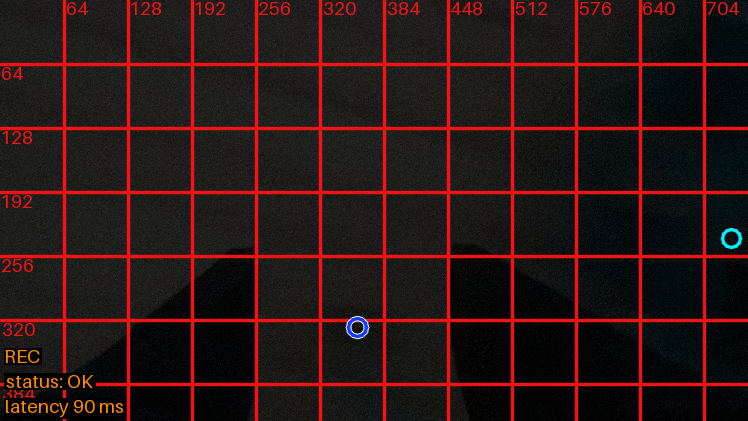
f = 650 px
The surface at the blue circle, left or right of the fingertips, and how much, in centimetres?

right by 1.5 cm

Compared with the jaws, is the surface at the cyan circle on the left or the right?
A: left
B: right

B

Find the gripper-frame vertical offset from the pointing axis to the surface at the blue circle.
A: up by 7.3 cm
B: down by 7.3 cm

B

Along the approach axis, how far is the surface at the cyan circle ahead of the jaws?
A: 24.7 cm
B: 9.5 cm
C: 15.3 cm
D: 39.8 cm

B

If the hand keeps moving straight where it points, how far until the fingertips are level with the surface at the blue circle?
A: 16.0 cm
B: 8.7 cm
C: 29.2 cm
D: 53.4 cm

B

